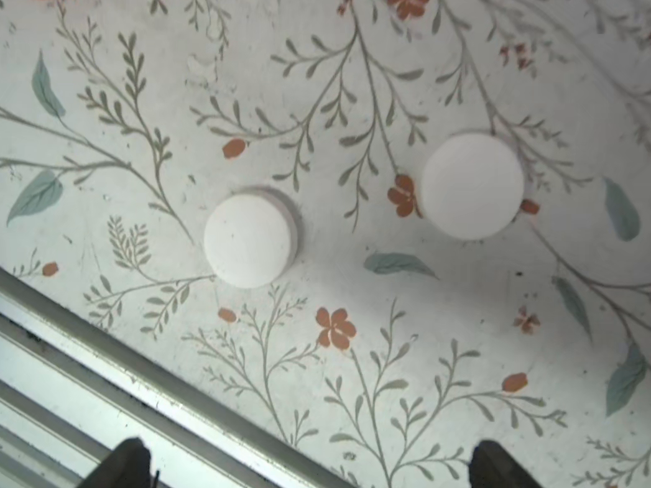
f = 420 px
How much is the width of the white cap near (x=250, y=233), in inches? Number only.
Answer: 1.6
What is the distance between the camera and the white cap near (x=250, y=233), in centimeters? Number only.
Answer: 17.6
